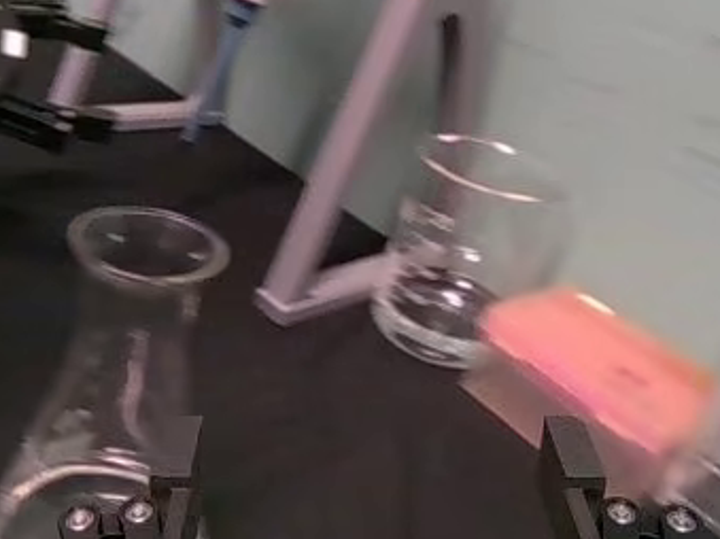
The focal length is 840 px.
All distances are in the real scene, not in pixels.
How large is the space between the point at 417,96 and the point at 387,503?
12.24 inches

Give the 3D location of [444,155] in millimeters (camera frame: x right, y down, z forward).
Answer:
(53, -71, 518)

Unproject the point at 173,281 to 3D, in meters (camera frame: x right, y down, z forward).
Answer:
(-0.053, 0.003, 0.235)

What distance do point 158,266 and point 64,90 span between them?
1.384ft

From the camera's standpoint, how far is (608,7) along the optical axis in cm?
48.6

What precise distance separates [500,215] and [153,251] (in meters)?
0.23

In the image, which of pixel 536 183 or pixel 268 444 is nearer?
pixel 268 444

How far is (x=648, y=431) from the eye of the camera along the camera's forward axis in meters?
0.41

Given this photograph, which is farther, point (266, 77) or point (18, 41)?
point (266, 77)

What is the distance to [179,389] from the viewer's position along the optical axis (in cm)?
27.1

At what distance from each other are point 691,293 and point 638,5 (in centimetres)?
16.9

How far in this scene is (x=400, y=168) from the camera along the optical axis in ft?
2.05

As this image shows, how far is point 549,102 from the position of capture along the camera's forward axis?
1.726 feet

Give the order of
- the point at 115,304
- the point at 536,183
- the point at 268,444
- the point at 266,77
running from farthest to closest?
1. the point at 266,77
2. the point at 536,183
3. the point at 268,444
4. the point at 115,304

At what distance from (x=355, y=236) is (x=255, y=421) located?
234 mm

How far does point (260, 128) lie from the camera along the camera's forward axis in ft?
2.39

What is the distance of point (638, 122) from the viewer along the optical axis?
0.49m

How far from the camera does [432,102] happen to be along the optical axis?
59.2 centimetres

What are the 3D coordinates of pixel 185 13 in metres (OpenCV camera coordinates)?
(-0.168, -0.247, 0.780)

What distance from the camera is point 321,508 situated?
38.2cm

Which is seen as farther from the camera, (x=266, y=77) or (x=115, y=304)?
(x=266, y=77)

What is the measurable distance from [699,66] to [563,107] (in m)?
0.09

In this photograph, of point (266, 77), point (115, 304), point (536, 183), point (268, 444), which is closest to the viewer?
point (115, 304)
